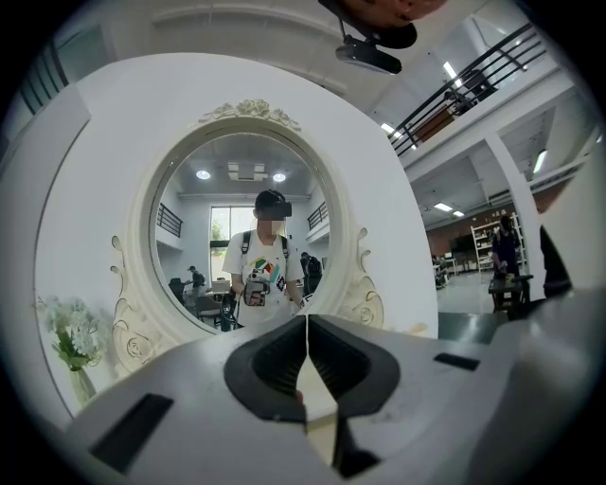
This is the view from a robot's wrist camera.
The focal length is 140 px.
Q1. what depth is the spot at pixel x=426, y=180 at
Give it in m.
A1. 2.032 m

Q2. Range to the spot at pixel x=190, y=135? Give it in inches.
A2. 10.4 in

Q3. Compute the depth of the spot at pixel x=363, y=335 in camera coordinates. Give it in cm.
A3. 6.7 cm

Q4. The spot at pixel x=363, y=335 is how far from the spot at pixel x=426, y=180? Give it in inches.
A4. 126.5 in

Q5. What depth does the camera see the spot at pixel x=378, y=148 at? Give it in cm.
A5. 64.4 cm

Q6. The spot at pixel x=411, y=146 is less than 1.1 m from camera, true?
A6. No

